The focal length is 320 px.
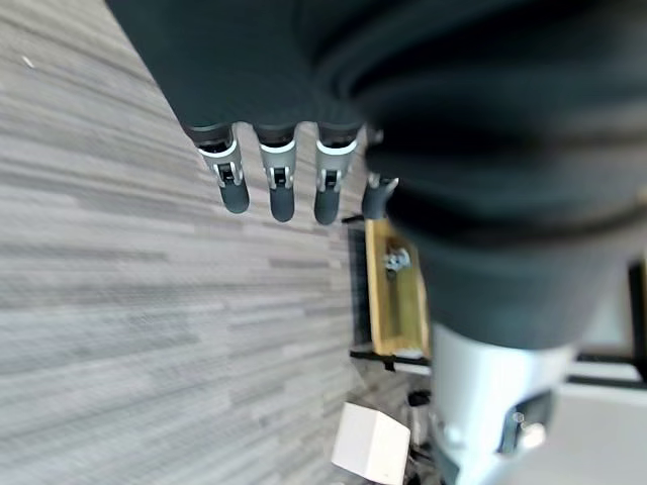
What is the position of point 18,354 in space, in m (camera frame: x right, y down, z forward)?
(-0.493, 0.146, 0.494)

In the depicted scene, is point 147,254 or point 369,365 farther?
point 369,365

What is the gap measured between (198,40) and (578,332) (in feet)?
0.34

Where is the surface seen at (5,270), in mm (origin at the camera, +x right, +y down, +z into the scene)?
(-507, 12, 488)

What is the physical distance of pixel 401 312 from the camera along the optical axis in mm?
1284

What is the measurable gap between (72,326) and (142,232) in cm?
21.1

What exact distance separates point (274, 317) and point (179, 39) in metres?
0.90

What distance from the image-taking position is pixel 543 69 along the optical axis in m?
0.04

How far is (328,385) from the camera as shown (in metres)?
1.10

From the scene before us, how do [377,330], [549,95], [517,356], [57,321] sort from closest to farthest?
1. [549,95]
2. [517,356]
3. [57,321]
4. [377,330]

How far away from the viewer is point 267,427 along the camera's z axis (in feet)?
2.89

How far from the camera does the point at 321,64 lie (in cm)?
6.3

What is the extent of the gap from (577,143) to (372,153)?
37 millimetres

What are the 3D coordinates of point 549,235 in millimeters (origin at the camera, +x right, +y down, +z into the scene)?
(41, -5, 58)

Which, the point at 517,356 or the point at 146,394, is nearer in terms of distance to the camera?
the point at 517,356

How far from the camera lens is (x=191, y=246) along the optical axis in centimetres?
74.0

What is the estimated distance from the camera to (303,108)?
0.08 meters

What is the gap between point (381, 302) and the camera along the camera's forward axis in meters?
1.23

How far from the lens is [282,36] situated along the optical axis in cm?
6.1

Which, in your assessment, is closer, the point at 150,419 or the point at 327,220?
the point at 327,220

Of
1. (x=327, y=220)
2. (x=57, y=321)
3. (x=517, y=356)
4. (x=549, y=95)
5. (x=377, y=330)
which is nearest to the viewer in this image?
(x=549, y=95)

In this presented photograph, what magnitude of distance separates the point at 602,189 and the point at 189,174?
81.0cm

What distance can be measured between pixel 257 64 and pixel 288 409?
1.01 metres
